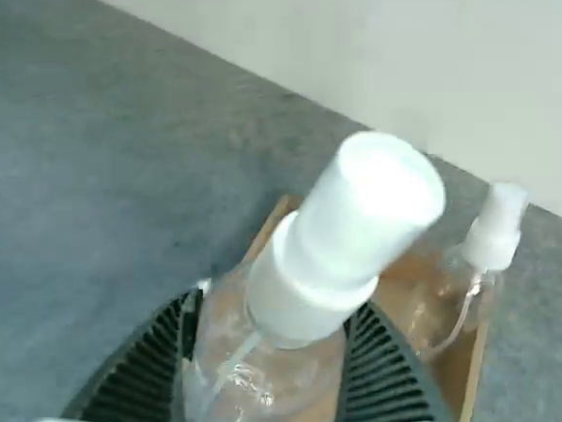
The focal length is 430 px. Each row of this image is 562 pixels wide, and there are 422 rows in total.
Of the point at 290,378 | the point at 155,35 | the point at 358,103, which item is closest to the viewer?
the point at 290,378

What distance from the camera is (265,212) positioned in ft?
1.143

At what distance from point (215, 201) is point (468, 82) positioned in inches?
8.66

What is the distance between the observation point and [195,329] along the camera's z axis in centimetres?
10.9

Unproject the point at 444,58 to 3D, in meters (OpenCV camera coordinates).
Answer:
(0.127, -0.118, 0.340)

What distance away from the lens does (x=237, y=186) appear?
0.361 metres

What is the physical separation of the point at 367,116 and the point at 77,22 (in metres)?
0.320

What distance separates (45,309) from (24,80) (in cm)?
23.6

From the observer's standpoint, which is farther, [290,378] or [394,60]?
[394,60]

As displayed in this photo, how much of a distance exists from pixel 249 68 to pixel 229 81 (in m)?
0.028

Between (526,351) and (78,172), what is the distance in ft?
1.180

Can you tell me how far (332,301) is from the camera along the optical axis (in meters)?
0.086

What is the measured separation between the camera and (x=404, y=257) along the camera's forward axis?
30.5 cm

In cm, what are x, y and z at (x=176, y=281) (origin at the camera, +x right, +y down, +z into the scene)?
(-7.3, 4.9, 30.6)

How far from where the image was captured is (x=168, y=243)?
323mm

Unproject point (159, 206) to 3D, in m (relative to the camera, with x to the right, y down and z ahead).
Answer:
(-0.095, -0.003, 0.341)

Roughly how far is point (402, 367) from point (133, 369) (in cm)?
5.5

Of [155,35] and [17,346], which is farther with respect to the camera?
[155,35]

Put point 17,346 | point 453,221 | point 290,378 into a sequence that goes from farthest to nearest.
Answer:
point 453,221 > point 17,346 > point 290,378

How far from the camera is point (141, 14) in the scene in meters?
0.476

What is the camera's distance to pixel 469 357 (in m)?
0.255

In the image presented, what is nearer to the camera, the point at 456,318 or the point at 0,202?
the point at 456,318

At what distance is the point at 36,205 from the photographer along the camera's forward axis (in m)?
0.331
